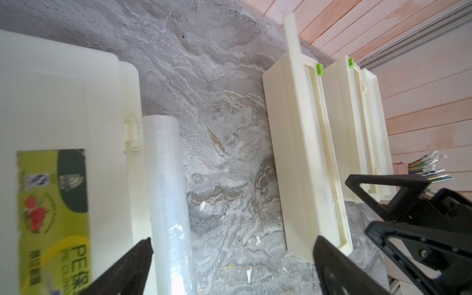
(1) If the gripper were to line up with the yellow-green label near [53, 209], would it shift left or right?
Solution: left
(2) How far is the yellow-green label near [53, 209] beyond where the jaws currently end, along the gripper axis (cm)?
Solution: 1.1 centimetres
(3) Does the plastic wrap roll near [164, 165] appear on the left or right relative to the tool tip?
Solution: left
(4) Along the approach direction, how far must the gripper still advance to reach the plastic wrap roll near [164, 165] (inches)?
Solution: 3.7 inches
